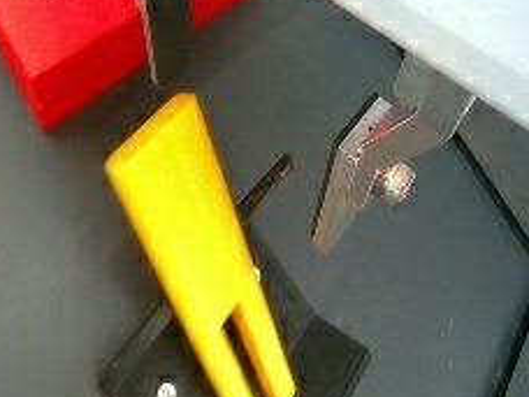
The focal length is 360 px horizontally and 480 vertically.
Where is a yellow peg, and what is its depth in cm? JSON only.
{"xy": [168, 179], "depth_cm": 13.7}
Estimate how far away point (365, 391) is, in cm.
25.4
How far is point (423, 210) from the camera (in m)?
0.308
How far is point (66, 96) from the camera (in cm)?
21.0
